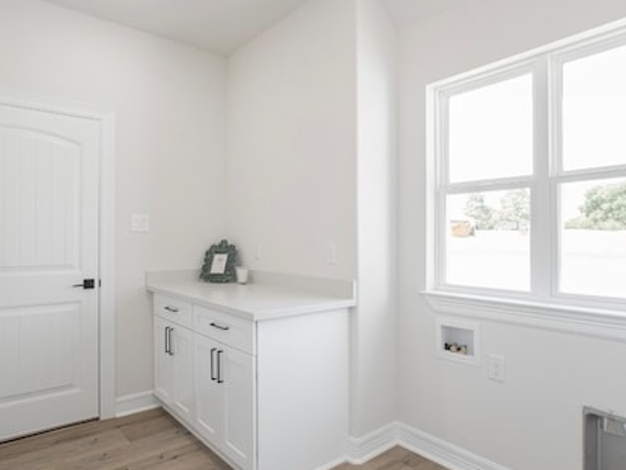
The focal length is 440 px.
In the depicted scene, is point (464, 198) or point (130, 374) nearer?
point (464, 198)

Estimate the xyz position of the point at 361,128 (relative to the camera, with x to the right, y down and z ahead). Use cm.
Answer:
(27, -59, 241)

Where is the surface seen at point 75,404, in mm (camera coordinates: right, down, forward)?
(-1532, 1092, 2870)

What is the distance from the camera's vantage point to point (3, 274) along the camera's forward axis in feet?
8.61

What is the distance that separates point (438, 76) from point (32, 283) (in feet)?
8.91

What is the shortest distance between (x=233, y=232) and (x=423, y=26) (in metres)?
1.98

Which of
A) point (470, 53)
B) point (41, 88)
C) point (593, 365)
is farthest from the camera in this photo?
point (41, 88)

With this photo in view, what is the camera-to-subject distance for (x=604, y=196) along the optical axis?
191 centimetres

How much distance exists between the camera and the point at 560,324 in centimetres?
193

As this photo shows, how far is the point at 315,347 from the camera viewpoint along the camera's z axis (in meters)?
2.29

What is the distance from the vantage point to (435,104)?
2534mm

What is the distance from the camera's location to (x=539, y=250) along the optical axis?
210cm

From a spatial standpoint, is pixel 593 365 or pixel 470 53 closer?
pixel 593 365

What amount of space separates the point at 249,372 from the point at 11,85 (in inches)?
88.2

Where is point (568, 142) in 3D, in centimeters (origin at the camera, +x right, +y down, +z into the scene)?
(119, -43, 201)

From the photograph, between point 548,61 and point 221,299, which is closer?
point 548,61

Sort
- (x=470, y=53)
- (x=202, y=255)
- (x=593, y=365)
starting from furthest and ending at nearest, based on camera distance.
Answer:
(x=202, y=255) → (x=470, y=53) → (x=593, y=365)

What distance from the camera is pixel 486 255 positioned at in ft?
7.66

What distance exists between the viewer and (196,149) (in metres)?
3.39

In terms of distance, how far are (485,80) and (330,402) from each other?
192cm

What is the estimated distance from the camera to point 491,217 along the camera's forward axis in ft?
7.61

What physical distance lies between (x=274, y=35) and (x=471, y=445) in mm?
2804

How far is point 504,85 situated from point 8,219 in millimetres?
2932
